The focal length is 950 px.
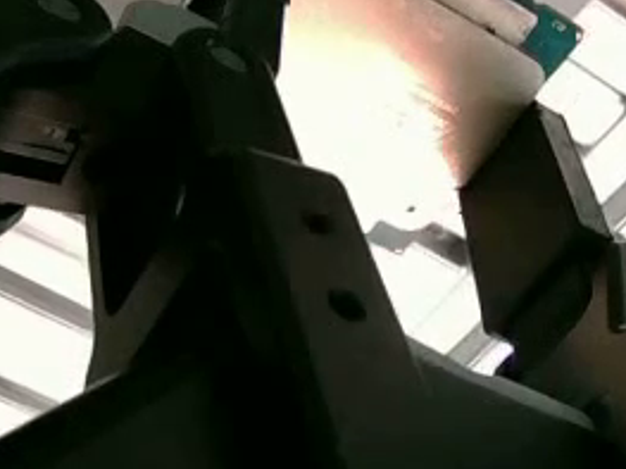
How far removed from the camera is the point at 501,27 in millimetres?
143

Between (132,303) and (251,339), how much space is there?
0.027m

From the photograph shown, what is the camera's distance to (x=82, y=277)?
266mm

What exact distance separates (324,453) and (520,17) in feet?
0.305

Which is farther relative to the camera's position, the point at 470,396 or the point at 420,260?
the point at 420,260

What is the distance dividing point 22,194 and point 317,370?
1.99 inches

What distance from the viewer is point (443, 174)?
0.159 m

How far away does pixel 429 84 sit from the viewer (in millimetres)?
147

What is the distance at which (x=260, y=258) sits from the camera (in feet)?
0.275

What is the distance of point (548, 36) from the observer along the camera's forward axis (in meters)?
0.144

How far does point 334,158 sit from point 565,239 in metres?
0.042

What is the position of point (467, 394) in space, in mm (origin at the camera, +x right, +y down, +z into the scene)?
(14, 15, 90)

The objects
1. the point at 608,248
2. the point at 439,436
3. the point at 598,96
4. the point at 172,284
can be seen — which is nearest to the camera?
the point at 439,436

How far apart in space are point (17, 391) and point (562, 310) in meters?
0.211

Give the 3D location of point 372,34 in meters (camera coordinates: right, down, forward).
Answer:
(0.009, -0.030, 0.142)

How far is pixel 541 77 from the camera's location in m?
0.147

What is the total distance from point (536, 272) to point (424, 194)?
0.107 ft

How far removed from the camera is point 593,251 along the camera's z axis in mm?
129

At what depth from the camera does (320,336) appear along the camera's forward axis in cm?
7.8

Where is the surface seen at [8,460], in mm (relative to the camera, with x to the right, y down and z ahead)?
(-21, 16, 68)

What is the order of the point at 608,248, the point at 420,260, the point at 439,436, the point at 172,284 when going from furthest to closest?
the point at 420,260 > the point at 608,248 > the point at 172,284 > the point at 439,436

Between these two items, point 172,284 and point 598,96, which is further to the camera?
point 598,96

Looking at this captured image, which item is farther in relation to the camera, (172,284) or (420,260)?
(420,260)
